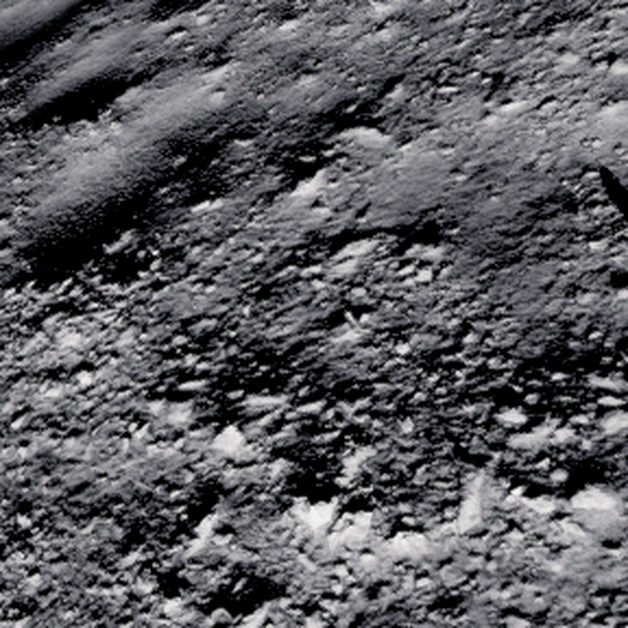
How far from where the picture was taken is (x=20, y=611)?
1765 mm

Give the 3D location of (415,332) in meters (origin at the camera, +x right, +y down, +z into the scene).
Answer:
(0.24, 0.03, 1.86)

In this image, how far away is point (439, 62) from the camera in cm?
242

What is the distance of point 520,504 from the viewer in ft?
5.15

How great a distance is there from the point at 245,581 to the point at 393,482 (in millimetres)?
389

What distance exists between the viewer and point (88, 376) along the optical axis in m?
2.13

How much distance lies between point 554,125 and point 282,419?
1143mm

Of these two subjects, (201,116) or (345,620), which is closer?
(345,620)

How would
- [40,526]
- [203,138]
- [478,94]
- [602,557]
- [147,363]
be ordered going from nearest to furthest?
[602,557] < [40,526] < [147,363] < [478,94] < [203,138]

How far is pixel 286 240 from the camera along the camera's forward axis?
2.18m

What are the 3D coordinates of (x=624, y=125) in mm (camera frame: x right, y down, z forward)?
(825, -527, 2012)

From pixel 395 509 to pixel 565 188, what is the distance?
0.95 metres

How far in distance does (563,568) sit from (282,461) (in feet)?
2.00

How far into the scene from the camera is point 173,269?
2268mm

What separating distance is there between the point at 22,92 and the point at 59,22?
2.36 ft

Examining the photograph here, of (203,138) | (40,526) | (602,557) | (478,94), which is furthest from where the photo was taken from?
(203,138)

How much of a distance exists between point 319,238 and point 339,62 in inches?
35.1

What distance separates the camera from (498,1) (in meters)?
2.51

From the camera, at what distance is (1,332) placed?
2.37 metres

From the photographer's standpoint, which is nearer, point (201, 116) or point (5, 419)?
point (5, 419)

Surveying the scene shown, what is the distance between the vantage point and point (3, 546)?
6.18ft

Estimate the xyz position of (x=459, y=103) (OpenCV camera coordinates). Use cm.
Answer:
(45, -68, 227)
